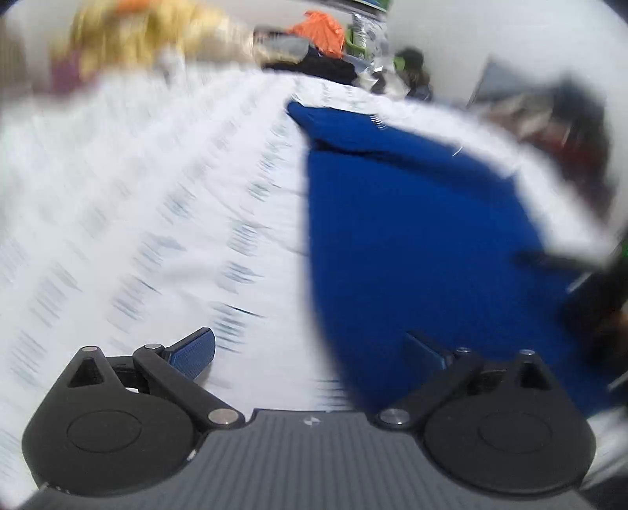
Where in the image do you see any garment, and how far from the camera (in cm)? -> [424, 235], 27 centimeters
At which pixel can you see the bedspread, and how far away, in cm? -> [137, 204], 22 centimeters
